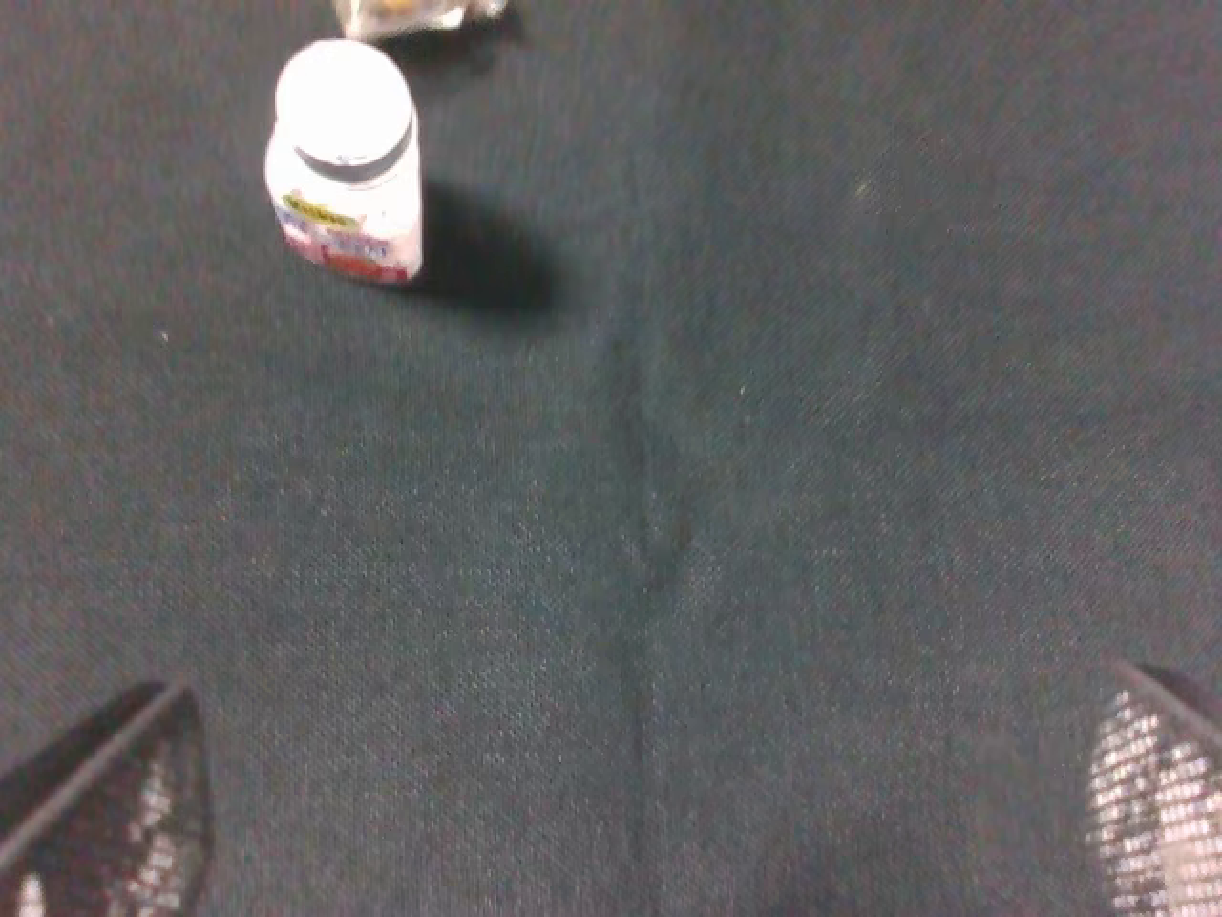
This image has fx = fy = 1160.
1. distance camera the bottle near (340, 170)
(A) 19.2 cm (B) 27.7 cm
(B) 27.7 cm
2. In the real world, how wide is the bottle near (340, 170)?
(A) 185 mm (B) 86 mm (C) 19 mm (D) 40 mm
(D) 40 mm
